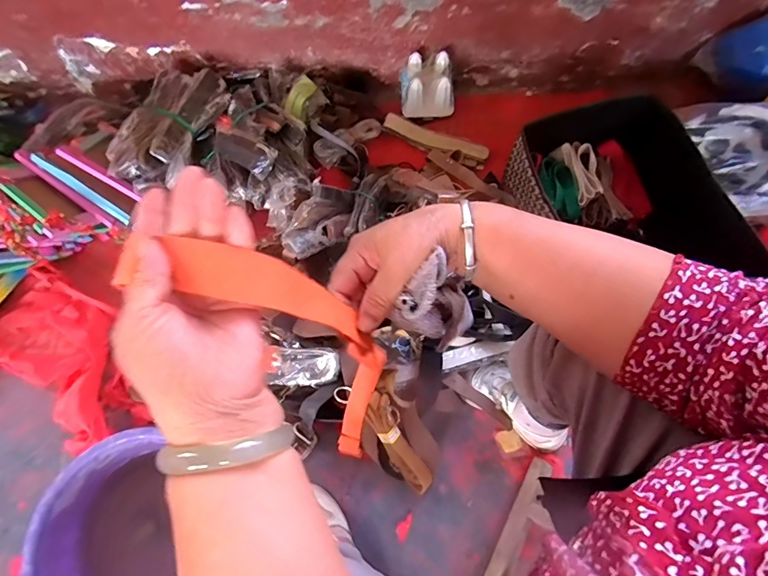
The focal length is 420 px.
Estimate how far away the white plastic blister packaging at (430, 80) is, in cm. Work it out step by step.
Edges: (417, 51), (417, 118)
True span ≈ 15.6 cm
Span in pixels = 118 − 51 = 67 px
Distance = focal length × true span / span in pixels = 420 × 15.6 / 67 = 97.8 cm
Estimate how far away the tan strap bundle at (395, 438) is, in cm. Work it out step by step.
Edges: (371, 399), (423, 494)
True span ≈ 17.7 cm
Span in pixels = √((423 − 371)² + (494 − 399)²) = 108 px
Distance = focal length × true span / span in pixels = 420 × 17.7 / 108 = 68.8 cm
